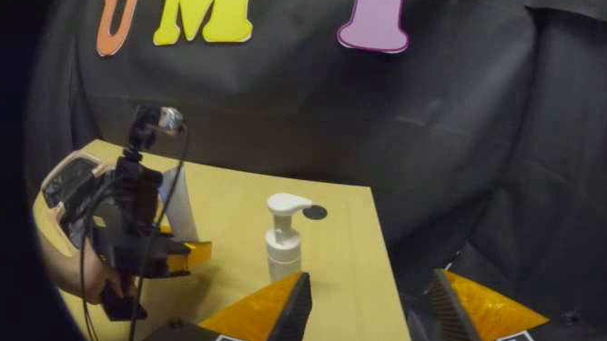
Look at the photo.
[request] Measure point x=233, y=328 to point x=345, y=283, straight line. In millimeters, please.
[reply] 428 mm.
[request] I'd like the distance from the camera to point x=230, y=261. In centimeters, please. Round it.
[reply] 51 cm.
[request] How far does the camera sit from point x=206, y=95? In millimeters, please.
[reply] 772 mm.
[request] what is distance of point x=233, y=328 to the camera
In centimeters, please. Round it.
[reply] 10 cm.
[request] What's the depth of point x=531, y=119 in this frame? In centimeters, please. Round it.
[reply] 65 cm.
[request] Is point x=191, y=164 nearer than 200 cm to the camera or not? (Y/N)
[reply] Y.
